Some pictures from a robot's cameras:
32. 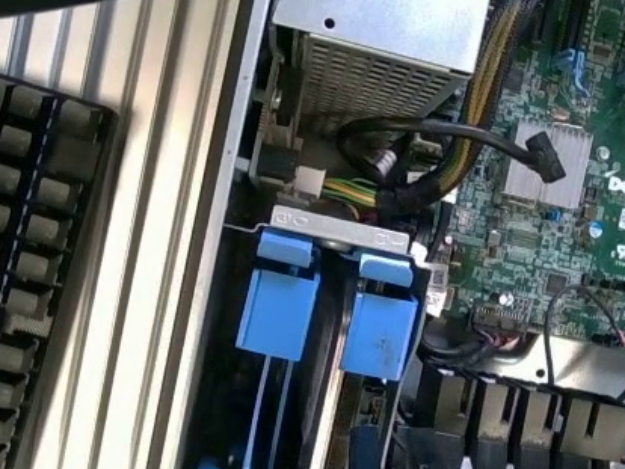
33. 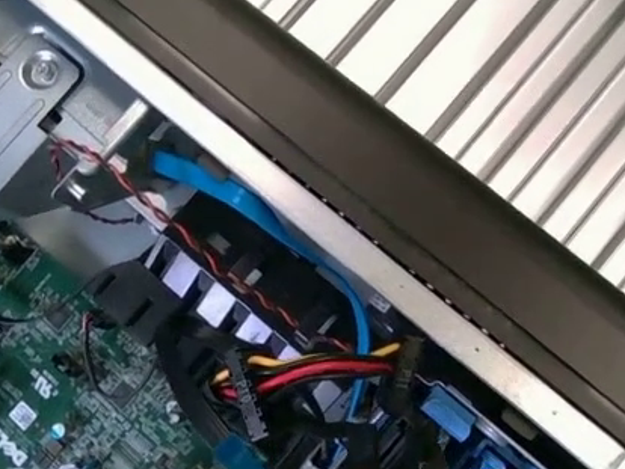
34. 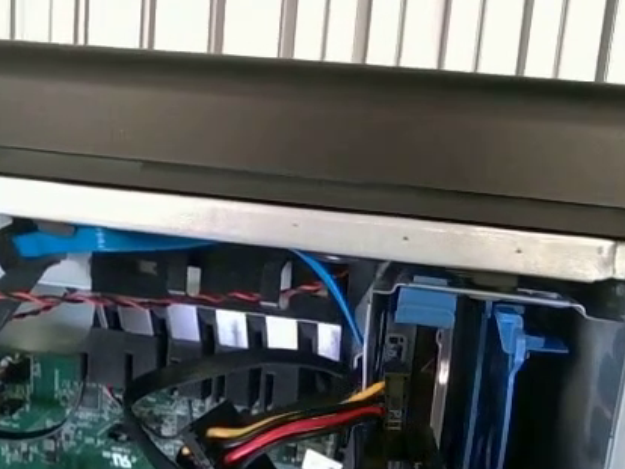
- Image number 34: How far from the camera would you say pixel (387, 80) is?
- 15.1 centimeters
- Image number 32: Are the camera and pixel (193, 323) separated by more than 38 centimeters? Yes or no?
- No
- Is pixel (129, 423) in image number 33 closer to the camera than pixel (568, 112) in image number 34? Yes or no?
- No
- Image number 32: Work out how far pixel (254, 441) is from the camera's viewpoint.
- 21.5 centimeters
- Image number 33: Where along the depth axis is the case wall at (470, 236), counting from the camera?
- 17.4 centimeters
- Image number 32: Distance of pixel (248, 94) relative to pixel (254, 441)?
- 12.3 centimeters
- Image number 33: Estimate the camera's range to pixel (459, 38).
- 37.7 centimeters
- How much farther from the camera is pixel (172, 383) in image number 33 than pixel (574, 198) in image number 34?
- 3.2 centimeters
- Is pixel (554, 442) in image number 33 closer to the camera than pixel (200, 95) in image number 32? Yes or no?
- Yes
